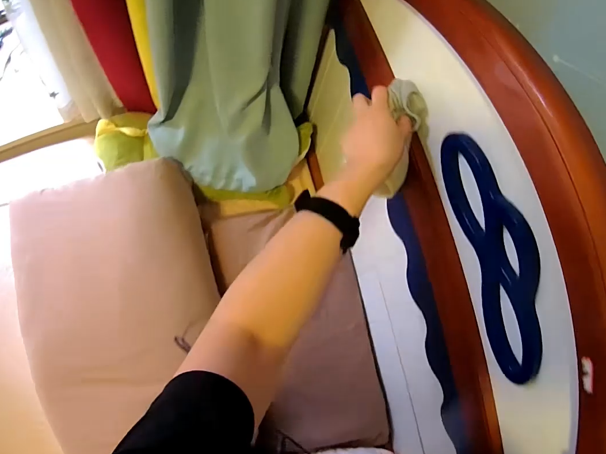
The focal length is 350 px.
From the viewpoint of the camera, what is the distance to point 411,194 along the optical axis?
1.552ft

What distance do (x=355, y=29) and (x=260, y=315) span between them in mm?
515

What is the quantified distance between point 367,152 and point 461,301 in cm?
22.0

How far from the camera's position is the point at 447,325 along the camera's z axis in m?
0.43

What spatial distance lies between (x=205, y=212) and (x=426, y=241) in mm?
596

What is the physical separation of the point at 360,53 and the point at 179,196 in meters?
0.46

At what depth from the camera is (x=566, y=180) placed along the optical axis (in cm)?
21.9

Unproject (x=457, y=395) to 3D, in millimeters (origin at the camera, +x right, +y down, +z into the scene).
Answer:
(212, 242, 425)

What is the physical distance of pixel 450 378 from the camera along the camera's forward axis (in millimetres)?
443

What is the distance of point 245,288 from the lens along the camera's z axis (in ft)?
0.99

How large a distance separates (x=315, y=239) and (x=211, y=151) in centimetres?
52.9

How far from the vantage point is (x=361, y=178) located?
37.7cm

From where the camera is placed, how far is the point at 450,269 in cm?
42.4

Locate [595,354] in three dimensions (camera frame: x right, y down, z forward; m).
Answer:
(0.234, 0.107, 0.199)

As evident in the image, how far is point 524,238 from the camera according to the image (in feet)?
0.96

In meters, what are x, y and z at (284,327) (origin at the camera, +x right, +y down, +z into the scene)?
(-0.017, 0.089, 0.307)

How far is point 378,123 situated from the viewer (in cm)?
40.5
